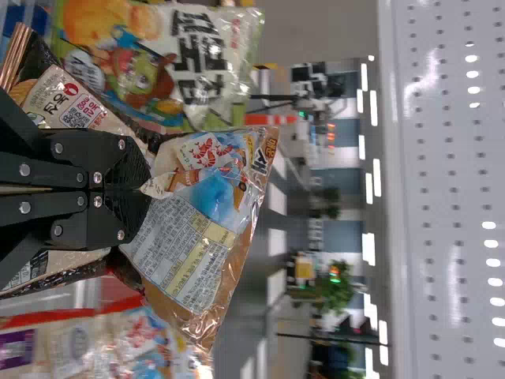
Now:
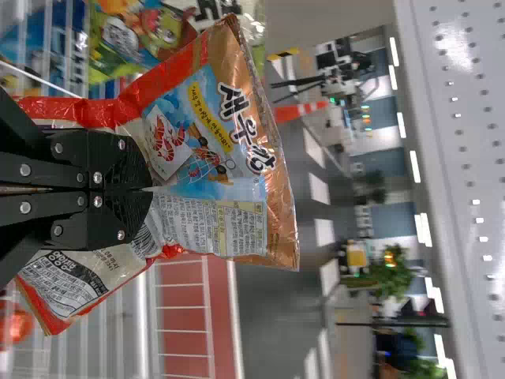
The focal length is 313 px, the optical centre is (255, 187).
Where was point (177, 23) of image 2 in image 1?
[154, 68]
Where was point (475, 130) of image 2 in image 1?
[444, 244]
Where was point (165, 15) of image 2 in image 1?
[140, 57]
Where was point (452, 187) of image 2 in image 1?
[415, 299]
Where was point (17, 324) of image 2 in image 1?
out of view
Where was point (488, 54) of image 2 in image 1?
[464, 170]
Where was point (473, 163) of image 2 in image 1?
[438, 277]
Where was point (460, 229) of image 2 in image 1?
[418, 343]
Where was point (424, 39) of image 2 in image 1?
[408, 138]
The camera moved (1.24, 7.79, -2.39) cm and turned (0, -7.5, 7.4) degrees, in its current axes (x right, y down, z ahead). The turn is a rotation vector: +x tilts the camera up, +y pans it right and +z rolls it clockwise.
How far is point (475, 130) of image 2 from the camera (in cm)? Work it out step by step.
In image 1: (444, 244)
Lens distortion: small
Corrected for the turn = (444, 244) rotated by (0, 7.5, -7.4) degrees = (512, 219)
Shift in y = 219 - 130 = 89 px
Pixels from centre = 219 - 187 = 32 px
Depth = (focal length * move down - pixels from centre * move ahead) / shift = (313 * 7.79 - 32 * (-2.39)) / 89 = (2438.27 - (-76.48)) / 89 = 2514.75 / 89 = 28.3 cm
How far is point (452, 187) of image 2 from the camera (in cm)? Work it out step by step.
In image 1: (415, 299)
Lens distortion: small
Corrected for the turn = (415, 299) rotated by (0, 7.5, -7.4) degrees = (485, 282)
Shift in y = 282 - 187 = 95 px
Pixels from centre = 282 - 187 = 95 px
Depth = (focal length * move down - pixels from centre * move ahead) / shift = (313 * 7.79 - 95 * (-2.39)) / 95 = (2438.27 - (-227.05)) / 95 = 2665.32 / 95 = 28.1 cm
